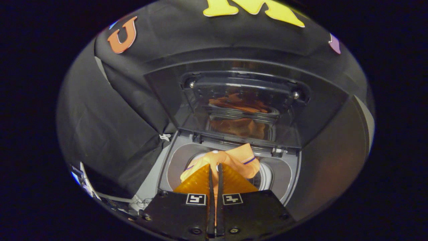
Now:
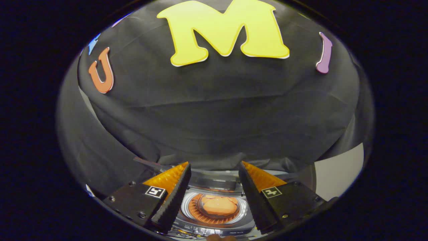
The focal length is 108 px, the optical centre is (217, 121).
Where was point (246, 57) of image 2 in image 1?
[270, 18]
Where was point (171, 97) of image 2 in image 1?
[195, 44]
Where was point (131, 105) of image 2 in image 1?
[148, 59]
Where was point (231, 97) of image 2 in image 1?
[257, 47]
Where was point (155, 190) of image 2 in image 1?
on the gripper
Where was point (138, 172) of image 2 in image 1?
[142, 141]
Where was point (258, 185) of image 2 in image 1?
on the gripper
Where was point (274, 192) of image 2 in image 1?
on the gripper
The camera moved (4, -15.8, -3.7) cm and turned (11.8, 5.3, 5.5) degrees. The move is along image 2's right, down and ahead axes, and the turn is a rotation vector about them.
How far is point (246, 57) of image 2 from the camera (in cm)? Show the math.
In image 1: (270, 18)
Lens distortion: too large to triangulate
Depth ≈ 25.9 cm
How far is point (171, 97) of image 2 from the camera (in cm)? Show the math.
In image 1: (195, 44)
Lens distortion: too large to triangulate
Depth ≈ 39.8 cm
